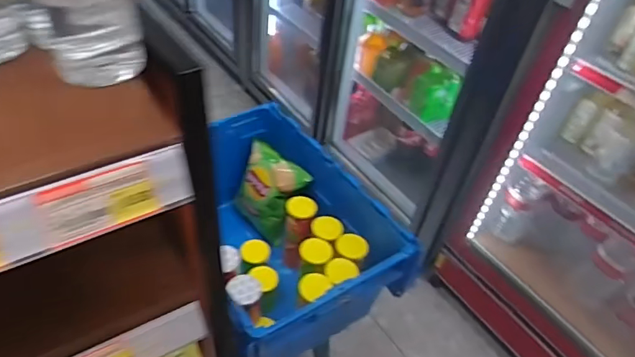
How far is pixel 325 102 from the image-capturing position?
1914mm

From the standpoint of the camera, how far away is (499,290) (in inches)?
62.60

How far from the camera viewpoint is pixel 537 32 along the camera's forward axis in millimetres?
1214

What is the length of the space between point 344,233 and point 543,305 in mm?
747

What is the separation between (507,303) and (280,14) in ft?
4.908

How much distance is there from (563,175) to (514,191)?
159 mm

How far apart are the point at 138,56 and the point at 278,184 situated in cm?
87.2

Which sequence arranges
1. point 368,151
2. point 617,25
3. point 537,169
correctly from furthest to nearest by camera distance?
point 368,151 → point 537,169 → point 617,25

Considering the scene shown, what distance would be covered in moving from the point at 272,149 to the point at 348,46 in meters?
0.643

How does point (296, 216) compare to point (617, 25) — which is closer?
point (296, 216)

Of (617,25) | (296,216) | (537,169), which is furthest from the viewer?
(537,169)

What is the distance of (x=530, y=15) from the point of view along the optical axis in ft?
3.927

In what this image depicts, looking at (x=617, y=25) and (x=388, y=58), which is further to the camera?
(x=388, y=58)

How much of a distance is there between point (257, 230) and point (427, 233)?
638mm

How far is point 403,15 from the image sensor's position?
1725 mm

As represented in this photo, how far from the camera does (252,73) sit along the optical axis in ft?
7.734

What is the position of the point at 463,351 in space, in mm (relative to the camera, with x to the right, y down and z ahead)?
(477, 575, 1653)

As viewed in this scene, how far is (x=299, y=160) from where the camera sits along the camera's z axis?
126.9cm

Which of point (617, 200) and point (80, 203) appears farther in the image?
point (617, 200)

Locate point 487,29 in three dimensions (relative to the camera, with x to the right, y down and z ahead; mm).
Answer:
(425, -376, 1295)

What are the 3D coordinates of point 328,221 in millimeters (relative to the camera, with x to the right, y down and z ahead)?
(23, 99, 1125)

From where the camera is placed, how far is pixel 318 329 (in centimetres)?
99.1

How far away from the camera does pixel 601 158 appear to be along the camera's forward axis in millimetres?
1344
